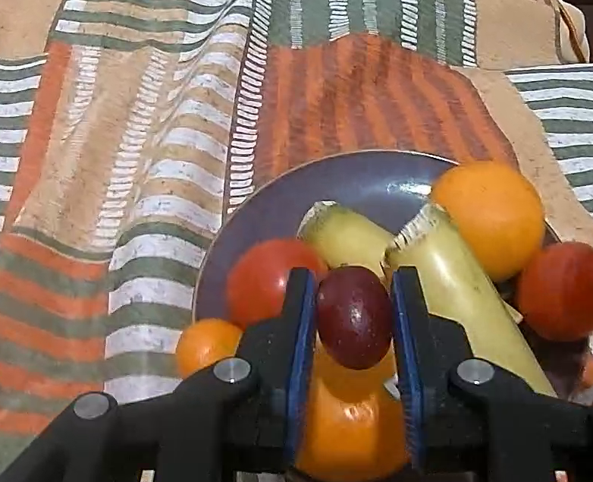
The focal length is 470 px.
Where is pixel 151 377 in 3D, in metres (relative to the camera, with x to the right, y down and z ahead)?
(-0.066, 0.063, 0.199)

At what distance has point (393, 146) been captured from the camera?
286mm

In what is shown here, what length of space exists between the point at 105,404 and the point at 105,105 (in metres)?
0.275

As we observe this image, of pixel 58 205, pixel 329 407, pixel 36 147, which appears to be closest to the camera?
pixel 329 407

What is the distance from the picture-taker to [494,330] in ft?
0.514

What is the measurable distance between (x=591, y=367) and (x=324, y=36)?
1.006ft

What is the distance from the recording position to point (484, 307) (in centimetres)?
15.9

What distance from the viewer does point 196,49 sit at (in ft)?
1.116

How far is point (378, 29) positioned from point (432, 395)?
1.070 ft

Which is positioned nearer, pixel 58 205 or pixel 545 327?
pixel 545 327

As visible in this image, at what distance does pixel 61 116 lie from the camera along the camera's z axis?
0.308m

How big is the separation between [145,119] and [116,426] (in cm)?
27.6

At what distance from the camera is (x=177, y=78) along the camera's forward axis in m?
0.328

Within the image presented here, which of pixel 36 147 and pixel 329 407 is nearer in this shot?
pixel 329 407

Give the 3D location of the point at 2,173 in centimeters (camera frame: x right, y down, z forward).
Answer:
(-20.8, -3.7, 27.8)

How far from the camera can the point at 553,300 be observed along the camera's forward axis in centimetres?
17.9

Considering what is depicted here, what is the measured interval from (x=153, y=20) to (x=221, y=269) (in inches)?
10.15

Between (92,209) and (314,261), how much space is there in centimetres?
15.2

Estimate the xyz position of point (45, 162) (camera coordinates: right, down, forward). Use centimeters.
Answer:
(-17.3, -4.6, 28.4)

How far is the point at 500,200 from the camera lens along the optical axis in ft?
0.672

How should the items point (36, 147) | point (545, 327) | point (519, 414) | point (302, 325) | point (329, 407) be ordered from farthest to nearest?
1. point (36, 147)
2. point (545, 327)
3. point (329, 407)
4. point (302, 325)
5. point (519, 414)

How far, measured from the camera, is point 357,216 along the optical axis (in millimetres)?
229
